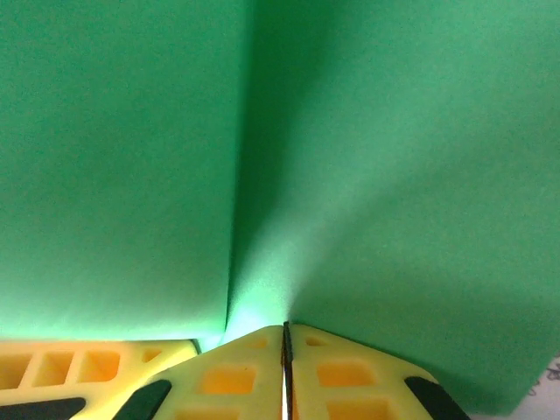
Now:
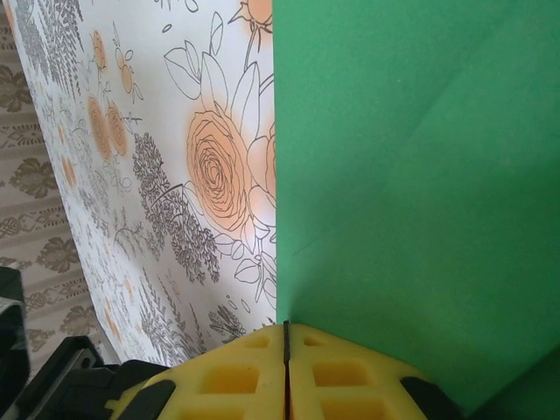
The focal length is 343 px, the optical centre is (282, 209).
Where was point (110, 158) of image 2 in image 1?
out of view
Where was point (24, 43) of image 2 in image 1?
out of view
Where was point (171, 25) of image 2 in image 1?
out of view
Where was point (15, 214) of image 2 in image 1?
out of view
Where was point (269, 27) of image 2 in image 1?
out of view
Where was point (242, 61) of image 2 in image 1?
out of view
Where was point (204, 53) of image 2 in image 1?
out of view
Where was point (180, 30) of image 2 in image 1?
out of view
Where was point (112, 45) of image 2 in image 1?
out of view
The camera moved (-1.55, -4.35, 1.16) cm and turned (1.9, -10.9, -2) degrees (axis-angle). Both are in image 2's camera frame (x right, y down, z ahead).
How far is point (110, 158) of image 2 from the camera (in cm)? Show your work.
Match in image 1: out of view, so can't triangulate
Estimated depth ≈ 21.1 cm
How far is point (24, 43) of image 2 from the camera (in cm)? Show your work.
Match in image 1: out of view, so can't triangulate
Estimated depth ≈ 37.8 cm
